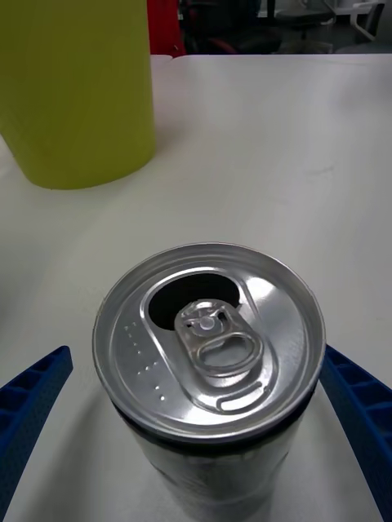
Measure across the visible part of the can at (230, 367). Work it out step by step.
Real size ≈ 4.9 cm
Edge pixels: (132, 429), (320, 311)
Size in the image = √((320 - 132)² + (429 - 311)²) = 222 px
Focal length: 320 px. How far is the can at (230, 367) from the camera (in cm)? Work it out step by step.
Depth = focal length · real size / size in the image = 320 · 4.9 / 222 = 7.1 cm
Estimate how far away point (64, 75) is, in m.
0.252
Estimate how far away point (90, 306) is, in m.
0.214
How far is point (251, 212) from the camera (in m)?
0.275
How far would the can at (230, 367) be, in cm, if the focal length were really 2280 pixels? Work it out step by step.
Depth = focal length · real size / size in the image = 2280 · 4.9 / 222 = 50.3 cm
